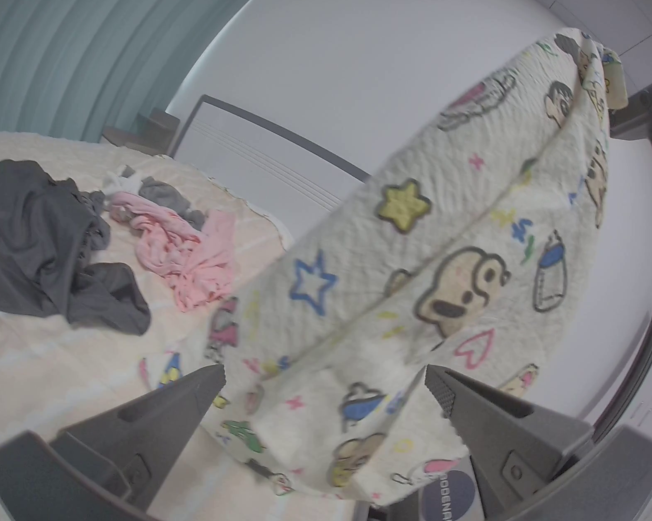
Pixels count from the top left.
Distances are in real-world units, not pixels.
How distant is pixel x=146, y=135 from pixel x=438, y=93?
roughly 165.1 centimeters
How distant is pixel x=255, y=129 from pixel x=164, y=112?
roughly 74.1 centimeters
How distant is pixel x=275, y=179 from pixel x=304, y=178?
roughly 13.7 centimeters
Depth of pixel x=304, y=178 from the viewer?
Roughly 88.8 centimeters from the viewpoint.
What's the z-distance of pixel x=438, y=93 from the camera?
72.2 centimeters or so.
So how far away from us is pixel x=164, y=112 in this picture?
About 97.8 centimeters.
